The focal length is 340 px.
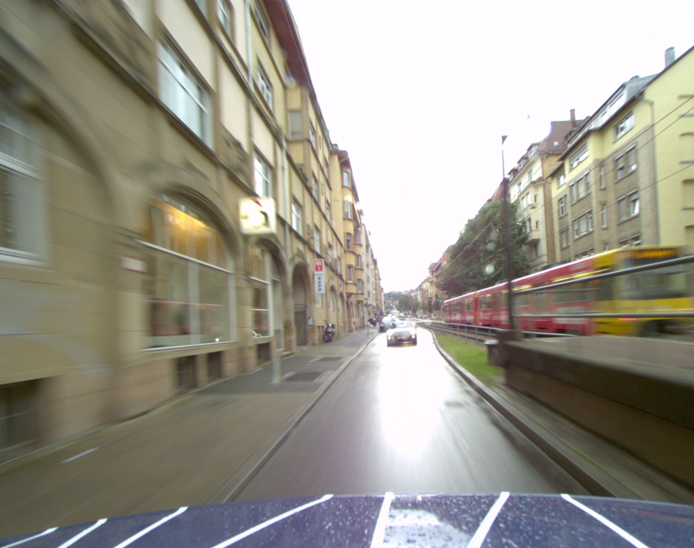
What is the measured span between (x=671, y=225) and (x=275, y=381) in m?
28.6

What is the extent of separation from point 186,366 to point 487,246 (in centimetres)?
4042

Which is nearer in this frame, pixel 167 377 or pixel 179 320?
pixel 167 377

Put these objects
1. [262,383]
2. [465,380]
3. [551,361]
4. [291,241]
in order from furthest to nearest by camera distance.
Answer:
[291,241] > [262,383] > [465,380] > [551,361]

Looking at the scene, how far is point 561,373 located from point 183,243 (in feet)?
31.8

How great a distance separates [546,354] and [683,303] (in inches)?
294

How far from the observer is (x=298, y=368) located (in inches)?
437

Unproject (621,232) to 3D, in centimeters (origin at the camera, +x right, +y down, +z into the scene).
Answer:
(2213, -342, 2571)

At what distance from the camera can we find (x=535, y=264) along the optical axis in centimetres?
4206

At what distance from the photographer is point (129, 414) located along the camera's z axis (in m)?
5.50

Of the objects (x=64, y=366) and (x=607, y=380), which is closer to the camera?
(x=607, y=380)

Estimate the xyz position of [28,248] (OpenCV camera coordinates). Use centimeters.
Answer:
(-385, -26, 484)

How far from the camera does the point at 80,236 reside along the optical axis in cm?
543

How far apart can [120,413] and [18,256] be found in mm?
2556

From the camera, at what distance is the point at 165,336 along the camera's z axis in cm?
908

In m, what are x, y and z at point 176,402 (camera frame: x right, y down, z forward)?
(-3.32, 2.58, 6.99)

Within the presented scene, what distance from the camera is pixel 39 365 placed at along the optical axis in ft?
15.0

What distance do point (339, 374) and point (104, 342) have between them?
18.0 ft

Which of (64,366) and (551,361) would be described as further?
(64,366)

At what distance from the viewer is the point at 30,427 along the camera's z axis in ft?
14.8

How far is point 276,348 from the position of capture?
42.3 feet

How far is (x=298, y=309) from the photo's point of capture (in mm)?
18828

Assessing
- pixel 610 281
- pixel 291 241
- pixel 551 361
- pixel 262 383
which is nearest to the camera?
pixel 551 361
